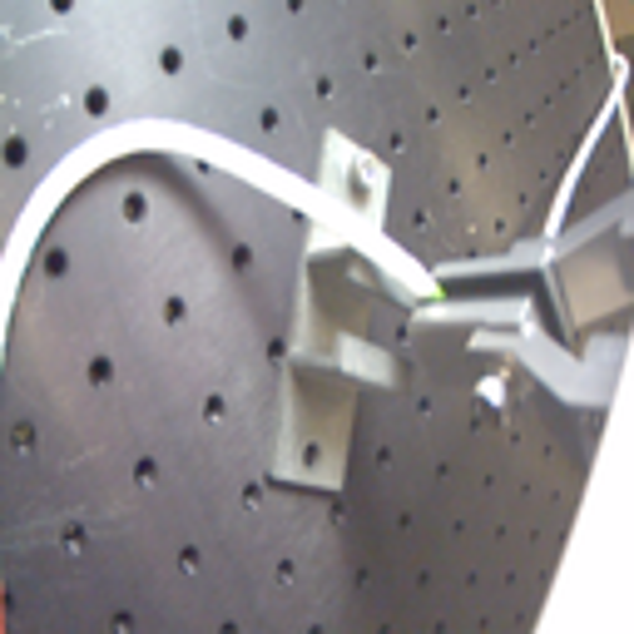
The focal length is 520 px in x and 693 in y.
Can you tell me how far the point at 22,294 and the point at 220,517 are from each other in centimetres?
7.5

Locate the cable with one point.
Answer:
(180, 136)

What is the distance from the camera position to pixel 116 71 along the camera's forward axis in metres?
0.130

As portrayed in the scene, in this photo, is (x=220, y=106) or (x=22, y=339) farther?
(x=220, y=106)

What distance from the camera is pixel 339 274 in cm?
16.0

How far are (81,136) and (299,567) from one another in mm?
122

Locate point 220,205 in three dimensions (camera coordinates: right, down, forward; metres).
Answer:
(-0.030, -0.026, 0.150)

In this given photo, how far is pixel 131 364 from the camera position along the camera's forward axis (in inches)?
5.30

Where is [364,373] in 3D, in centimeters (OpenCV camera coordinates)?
(1.2, 1.1, 14.6)

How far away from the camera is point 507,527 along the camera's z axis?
0.243 m

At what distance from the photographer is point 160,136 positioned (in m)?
0.131

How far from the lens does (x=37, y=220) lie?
114mm

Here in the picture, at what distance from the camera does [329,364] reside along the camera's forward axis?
145 mm

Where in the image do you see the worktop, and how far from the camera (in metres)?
(156, 423), 0.139 metres

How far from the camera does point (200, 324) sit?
14.7 cm

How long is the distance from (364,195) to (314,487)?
0.253 ft

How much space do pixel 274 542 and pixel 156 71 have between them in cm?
11.5

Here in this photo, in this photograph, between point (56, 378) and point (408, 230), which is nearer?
point (56, 378)

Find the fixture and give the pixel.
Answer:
(334,354)
